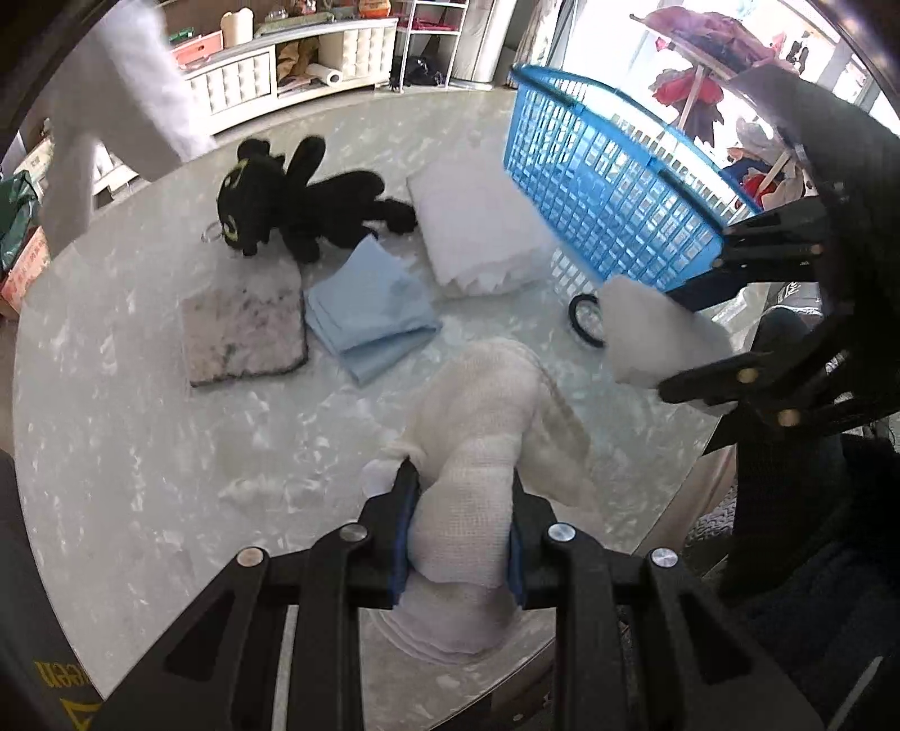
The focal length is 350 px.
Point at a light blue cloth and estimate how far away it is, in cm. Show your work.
Position in the image: (373, 313)
Edges: (328, 350), (412, 276)
Size in the image = sqrt((412 - 328)^2 + (350 - 276)^2) = 112 px
Actual size: about 7.2 cm
Distance = focal length * actual size / size in the image = 350 * 7.2 / 112 = 22.5 cm
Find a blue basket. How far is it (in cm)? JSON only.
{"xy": [635, 204], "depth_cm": 19.6}
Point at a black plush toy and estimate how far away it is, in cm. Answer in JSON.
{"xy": [260, 199], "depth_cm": 18.1}
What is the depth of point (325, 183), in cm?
19.5
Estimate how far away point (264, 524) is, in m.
0.158
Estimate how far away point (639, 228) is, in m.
0.205
